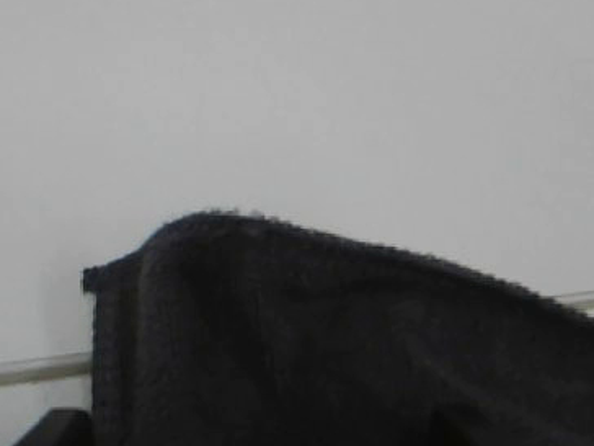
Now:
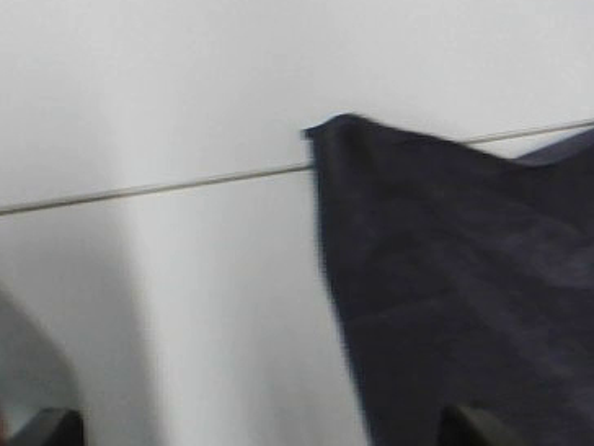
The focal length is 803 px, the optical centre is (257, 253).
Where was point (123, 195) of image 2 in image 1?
out of view
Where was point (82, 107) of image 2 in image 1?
out of view
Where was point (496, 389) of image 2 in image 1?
out of view
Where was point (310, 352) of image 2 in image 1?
out of view
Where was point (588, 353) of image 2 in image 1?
out of view
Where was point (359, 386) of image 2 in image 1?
out of view
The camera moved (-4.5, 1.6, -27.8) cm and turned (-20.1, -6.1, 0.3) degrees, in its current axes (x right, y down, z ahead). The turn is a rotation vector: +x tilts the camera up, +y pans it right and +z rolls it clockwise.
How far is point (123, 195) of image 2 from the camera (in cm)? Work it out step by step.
Match in image 1: out of view, so can't triangulate
Estimated depth ≈ 44.3 cm
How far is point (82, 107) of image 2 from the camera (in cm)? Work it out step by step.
Match in image 1: out of view, so can't triangulate
Estimated depth ≈ 45.7 cm
